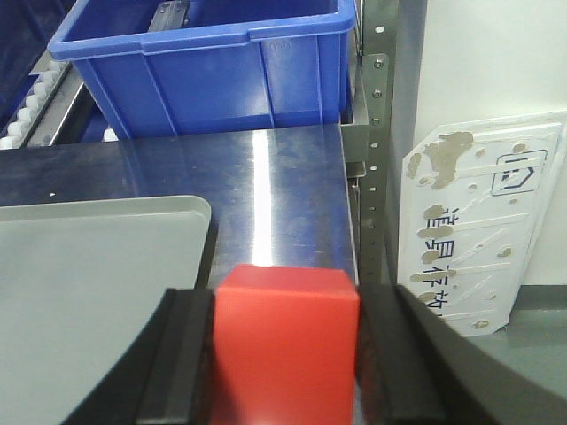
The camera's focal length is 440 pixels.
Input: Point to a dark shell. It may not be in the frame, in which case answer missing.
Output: missing
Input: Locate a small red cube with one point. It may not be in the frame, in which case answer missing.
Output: (x=285, y=346)
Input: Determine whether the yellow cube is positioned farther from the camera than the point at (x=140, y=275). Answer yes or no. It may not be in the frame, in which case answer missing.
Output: missing
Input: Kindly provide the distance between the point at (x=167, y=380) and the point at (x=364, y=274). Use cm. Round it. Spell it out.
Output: Ninety-four centimetres
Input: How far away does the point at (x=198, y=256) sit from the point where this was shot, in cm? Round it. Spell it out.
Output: Forty-two centimetres
